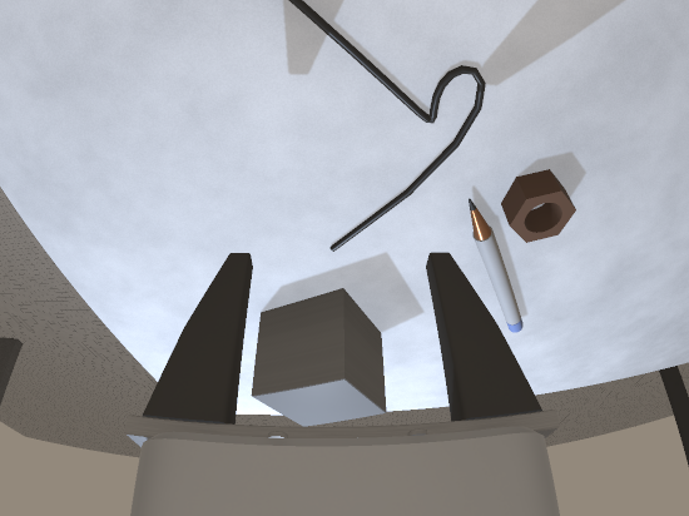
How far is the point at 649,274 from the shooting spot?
27.2 cm

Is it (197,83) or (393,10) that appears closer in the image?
(393,10)

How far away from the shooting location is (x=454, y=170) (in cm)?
20.2

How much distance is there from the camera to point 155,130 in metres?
0.179

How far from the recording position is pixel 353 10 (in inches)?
5.62

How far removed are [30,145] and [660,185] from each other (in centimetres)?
35.0

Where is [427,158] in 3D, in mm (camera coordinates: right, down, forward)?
(39, -46, 196)

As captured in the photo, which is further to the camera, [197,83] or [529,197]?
[529,197]

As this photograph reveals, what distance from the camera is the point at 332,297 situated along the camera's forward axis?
0.882ft

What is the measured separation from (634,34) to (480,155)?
3.72 inches

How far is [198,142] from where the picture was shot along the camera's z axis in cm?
18.6

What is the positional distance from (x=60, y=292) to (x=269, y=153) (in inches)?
81.70

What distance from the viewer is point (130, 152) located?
0.615 ft

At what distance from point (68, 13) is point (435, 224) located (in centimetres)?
20.4

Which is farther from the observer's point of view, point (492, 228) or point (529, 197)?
point (492, 228)

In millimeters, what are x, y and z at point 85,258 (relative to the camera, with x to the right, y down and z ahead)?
(-166, 2, 247)

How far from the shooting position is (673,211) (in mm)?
223

